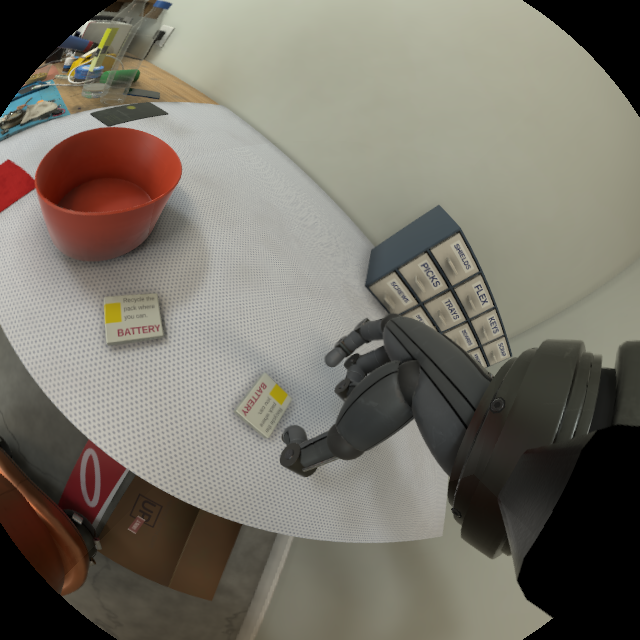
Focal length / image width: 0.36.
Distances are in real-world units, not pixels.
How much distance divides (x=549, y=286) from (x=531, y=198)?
0.301 m

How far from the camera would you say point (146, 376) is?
0.404 feet

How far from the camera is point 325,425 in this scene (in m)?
0.217

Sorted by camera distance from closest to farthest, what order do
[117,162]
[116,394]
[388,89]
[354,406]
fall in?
1. [354,406]
2. [116,394]
3. [117,162]
4. [388,89]

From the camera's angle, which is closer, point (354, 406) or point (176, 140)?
point (354, 406)

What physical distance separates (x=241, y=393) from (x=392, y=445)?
231 mm

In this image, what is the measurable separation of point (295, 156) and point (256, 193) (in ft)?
0.886

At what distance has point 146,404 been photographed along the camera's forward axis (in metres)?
0.115

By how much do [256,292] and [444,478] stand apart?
51.0cm

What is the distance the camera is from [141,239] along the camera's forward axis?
14.3 cm

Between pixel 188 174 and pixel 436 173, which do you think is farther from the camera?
pixel 436 173

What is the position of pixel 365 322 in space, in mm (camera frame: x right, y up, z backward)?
(31, -2, -154)

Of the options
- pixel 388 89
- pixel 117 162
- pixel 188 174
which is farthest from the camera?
pixel 388 89

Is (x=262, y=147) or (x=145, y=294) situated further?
(x=262, y=147)

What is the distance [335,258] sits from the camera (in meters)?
0.385

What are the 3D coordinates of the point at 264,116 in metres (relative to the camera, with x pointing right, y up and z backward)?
(-0.140, 0.512, -0.401)

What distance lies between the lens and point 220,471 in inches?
5.09

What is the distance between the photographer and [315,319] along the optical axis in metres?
0.278

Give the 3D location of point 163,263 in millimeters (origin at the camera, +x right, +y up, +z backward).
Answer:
(-137, 50, -163)

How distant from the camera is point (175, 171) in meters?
0.142

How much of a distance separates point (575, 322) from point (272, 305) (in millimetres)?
916

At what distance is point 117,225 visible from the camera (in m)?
0.099

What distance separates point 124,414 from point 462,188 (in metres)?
0.674
